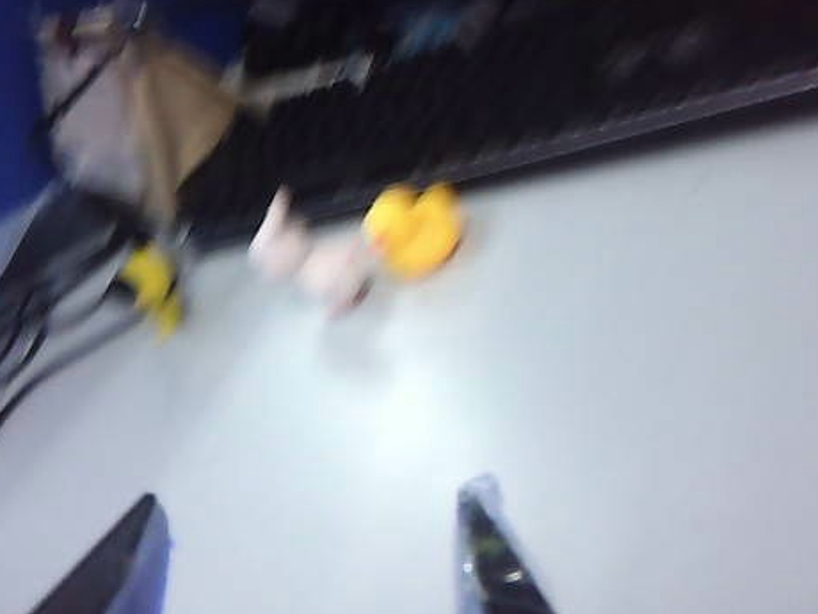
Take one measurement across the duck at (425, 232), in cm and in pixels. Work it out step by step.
True span ~ 5.2 cm
Endpoints: (363, 232), (463, 232)
Span in the image = 463 - 363 = 100 px
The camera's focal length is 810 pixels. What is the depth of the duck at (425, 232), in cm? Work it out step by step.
Distance = focal length * true span / span in the image = 810 * 5.2 / 100 = 42.1 cm
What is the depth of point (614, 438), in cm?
29.5
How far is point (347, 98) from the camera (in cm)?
55.3
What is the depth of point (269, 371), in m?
0.412
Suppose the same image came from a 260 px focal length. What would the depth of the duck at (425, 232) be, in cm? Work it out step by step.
Distance = focal length * true span / span in the image = 260 * 5.2 / 100 = 13.5 cm
